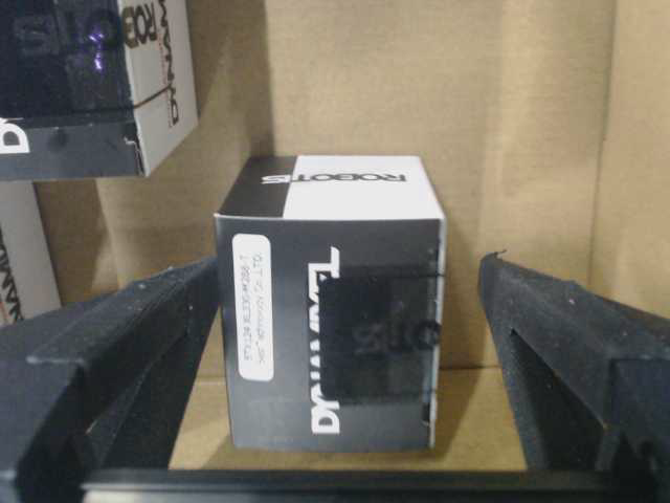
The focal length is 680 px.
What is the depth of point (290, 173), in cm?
16.6
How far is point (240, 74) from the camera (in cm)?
17.7
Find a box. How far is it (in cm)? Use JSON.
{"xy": [331, 243], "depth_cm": 13.4}
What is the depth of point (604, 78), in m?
0.177
